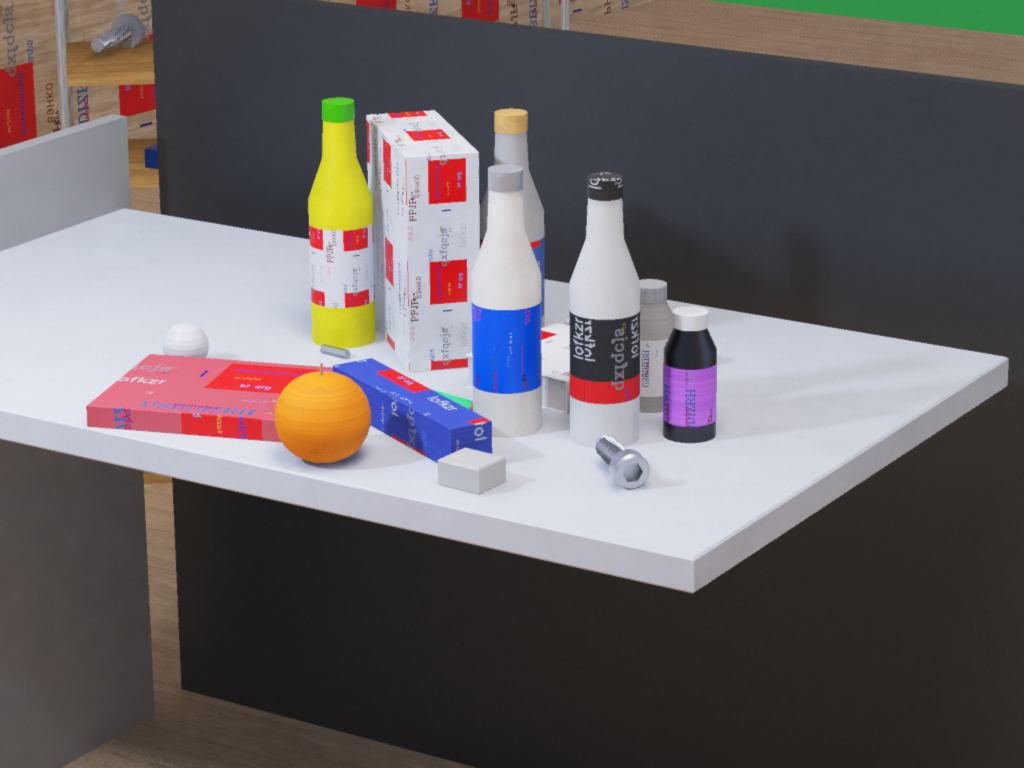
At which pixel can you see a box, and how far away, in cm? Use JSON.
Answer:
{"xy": [417, 412], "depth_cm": 262.7}

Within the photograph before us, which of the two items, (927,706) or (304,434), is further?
(927,706)

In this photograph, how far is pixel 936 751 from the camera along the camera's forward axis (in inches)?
123.71

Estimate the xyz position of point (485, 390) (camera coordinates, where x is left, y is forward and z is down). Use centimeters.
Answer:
(2.3, 266.8, 0.6)

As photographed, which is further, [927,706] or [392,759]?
[392,759]

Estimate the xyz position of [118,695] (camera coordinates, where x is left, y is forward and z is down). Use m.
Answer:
(0.450, 3.550, 0.356)

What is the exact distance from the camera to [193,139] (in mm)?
3449

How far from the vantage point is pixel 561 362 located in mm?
2775

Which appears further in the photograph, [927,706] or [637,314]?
[927,706]

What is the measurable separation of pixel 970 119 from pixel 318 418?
747 millimetres

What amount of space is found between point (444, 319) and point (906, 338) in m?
0.486

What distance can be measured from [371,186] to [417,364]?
0.202 metres

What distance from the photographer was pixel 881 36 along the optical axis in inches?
284.41

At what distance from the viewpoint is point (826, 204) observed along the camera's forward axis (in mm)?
3041

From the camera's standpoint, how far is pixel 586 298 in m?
2.610

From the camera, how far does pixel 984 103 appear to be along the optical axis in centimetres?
292.0

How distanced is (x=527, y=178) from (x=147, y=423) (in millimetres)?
423

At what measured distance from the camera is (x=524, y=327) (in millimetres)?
2648
